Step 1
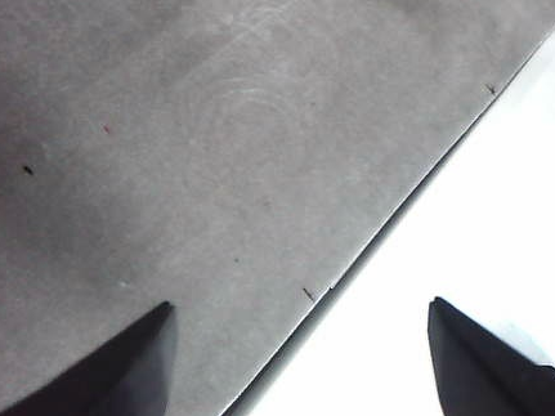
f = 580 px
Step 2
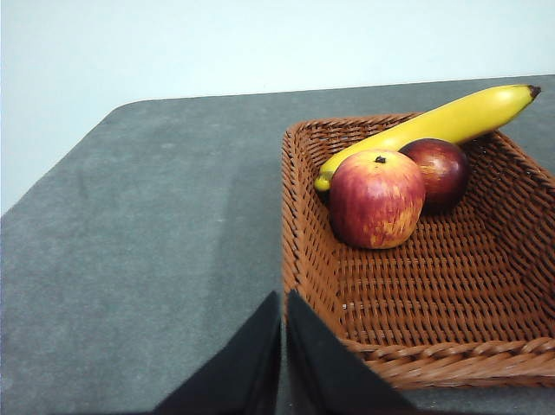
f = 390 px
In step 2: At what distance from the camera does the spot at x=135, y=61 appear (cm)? 65.2 centimetres
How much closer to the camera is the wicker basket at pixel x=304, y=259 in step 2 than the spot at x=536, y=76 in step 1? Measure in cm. 23.0 centimetres
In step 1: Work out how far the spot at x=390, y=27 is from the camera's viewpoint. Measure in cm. 40.2 centimetres
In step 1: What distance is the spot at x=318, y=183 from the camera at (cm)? 35.0 centimetres
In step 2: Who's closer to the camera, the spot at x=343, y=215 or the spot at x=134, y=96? the spot at x=343, y=215
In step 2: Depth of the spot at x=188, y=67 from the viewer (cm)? 65.8 centimetres
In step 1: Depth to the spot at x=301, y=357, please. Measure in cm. 32.1 centimetres
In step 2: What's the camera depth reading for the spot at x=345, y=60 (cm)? 66.3 centimetres
